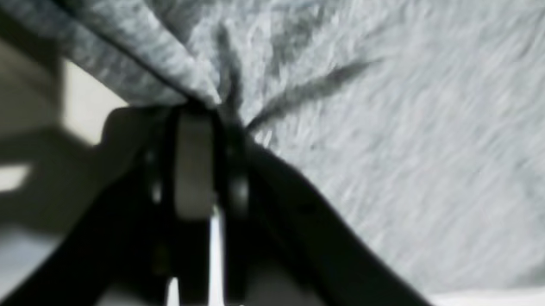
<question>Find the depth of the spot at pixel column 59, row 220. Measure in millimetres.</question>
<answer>About 112 millimetres</answer>
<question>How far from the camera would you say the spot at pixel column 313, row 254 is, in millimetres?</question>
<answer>About 72 millimetres</answer>
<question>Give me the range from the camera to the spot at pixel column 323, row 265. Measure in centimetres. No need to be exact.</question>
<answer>About 7 centimetres</answer>
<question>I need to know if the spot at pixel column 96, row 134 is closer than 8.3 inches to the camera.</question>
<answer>Yes</answer>
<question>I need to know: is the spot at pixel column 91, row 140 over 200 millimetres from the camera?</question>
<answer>No</answer>
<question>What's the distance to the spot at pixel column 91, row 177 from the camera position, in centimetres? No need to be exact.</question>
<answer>About 11 centimetres</answer>
